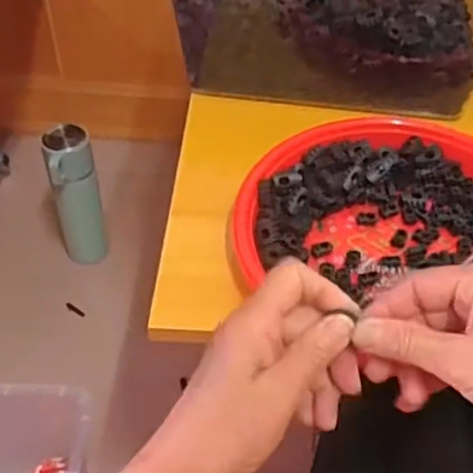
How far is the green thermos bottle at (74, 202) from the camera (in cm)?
104.3
